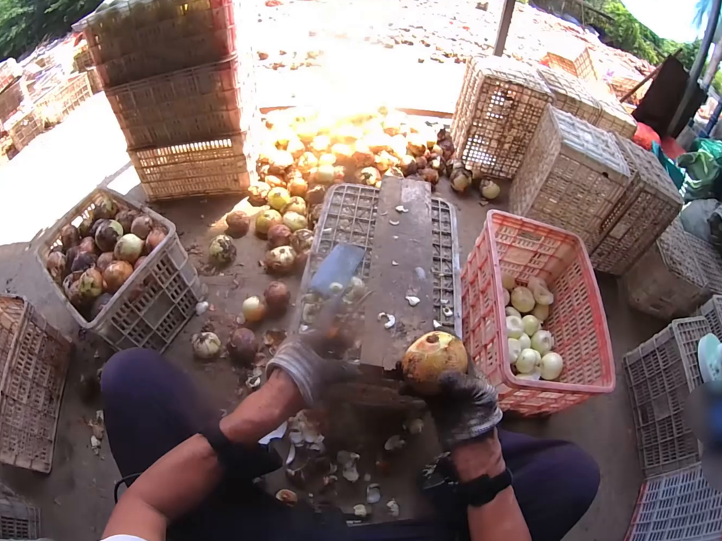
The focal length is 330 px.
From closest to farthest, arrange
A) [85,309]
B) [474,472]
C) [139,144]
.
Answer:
1. [474,472]
2. [85,309]
3. [139,144]

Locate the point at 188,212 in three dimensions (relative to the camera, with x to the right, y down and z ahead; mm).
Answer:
(-641, -223, 1116)

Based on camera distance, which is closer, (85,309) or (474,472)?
(474,472)

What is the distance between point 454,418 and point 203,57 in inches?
40.96

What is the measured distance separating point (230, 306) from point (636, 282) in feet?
5.150

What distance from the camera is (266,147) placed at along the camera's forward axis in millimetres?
1203

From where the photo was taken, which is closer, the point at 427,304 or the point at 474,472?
the point at 474,472

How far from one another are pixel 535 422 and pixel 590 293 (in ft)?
1.294

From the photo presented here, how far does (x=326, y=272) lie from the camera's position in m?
0.689

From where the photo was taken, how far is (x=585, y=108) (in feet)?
3.533

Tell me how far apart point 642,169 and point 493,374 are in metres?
0.887

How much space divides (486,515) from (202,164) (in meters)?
1.252

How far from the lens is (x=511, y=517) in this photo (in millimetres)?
285

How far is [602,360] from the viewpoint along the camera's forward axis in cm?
65.9

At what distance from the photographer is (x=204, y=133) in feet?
3.120

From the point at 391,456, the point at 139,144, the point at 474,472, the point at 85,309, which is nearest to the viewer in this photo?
the point at 474,472

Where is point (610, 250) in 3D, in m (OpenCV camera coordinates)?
(0.975, -0.088, 1.031)

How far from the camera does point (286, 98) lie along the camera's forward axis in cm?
163.8

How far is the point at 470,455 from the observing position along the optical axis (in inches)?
13.02

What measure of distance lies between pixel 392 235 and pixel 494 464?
54.1 centimetres

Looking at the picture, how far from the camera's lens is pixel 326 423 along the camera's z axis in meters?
0.752

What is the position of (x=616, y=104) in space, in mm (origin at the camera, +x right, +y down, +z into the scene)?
(1260, -824, 1116)
